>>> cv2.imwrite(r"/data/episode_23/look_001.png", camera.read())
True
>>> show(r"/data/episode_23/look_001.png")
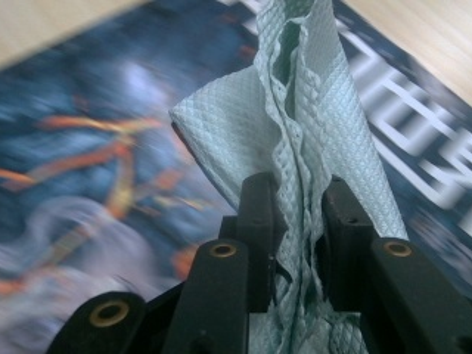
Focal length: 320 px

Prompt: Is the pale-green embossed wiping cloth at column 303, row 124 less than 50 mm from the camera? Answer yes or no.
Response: No.

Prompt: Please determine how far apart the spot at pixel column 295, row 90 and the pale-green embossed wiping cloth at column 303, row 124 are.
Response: 11 mm.

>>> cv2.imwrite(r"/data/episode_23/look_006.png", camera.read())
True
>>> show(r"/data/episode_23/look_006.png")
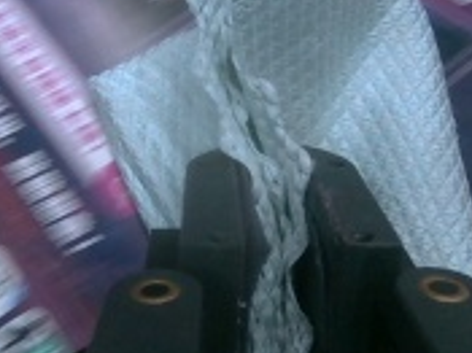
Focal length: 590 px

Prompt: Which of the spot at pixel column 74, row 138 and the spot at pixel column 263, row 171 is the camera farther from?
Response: The spot at pixel column 74, row 138.

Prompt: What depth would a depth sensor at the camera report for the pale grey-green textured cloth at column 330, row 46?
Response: 111 mm.

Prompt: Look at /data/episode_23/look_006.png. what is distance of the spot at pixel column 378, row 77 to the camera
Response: 109 mm.

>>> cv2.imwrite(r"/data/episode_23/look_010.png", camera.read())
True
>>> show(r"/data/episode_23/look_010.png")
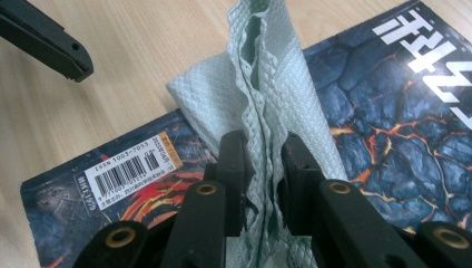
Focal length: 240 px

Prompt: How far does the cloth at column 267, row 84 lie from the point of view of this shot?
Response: 91 mm.

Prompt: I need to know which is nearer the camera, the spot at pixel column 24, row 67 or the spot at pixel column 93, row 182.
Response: The spot at pixel column 93, row 182.

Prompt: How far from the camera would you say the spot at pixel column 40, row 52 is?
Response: 106 mm.

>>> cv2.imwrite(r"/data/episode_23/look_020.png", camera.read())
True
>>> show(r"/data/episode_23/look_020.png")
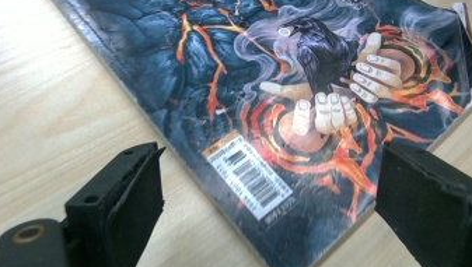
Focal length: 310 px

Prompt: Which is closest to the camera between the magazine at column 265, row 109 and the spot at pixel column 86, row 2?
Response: The magazine at column 265, row 109.

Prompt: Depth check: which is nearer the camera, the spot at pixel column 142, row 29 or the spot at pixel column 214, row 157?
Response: The spot at pixel column 214, row 157.

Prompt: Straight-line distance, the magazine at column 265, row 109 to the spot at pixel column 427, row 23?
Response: 123 mm.

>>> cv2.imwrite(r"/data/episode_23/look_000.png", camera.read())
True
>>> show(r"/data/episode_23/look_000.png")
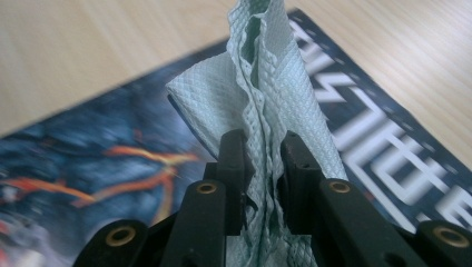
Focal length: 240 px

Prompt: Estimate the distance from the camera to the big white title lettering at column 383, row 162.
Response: 128 mm.

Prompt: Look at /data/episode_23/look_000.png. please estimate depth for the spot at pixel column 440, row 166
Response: 132 mm.

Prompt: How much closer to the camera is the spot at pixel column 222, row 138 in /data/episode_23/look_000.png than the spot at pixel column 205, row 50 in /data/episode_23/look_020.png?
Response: 81 mm.

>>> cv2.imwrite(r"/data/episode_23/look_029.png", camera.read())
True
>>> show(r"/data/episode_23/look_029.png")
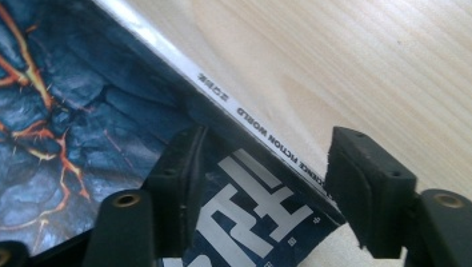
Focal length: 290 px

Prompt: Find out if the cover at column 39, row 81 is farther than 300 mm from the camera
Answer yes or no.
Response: No.

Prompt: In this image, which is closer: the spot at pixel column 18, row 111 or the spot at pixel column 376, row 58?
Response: The spot at pixel column 18, row 111.

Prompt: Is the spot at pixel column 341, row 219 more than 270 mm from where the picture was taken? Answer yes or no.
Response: No.

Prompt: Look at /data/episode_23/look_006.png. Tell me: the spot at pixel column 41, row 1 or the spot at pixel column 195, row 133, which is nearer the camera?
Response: The spot at pixel column 195, row 133.

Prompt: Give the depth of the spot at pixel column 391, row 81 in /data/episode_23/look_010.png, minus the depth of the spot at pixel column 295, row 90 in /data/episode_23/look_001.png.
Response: 51 mm.

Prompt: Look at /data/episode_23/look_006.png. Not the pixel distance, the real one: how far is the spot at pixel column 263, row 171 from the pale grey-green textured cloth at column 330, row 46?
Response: 32 mm.

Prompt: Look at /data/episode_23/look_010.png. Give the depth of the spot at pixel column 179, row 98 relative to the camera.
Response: 99 mm.

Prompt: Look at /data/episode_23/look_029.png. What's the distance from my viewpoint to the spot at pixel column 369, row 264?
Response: 126 mm.

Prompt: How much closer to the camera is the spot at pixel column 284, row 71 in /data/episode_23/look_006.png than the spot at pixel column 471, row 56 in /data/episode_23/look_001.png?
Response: 57 mm.

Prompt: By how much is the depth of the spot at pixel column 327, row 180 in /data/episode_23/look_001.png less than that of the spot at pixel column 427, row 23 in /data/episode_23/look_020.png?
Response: 97 mm.

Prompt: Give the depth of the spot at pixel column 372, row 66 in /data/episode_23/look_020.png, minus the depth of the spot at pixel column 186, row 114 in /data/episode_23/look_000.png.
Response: 67 mm.

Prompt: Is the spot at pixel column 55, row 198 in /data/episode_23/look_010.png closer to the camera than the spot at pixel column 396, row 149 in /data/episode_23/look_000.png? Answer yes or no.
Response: Yes.

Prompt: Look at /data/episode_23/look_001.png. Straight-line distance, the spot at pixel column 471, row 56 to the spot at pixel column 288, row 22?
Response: 134 mm.

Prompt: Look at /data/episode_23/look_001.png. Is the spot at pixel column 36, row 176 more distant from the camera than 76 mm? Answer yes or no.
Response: Yes.

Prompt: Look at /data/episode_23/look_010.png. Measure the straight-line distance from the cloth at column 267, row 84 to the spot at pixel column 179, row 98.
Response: 36 mm.

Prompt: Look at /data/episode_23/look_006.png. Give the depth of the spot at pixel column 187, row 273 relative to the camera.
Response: 73 mm.

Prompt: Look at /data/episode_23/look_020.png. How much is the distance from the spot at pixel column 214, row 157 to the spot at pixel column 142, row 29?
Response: 93 mm.

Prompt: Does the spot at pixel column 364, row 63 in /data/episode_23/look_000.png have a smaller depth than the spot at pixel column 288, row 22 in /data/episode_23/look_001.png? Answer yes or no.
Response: No.

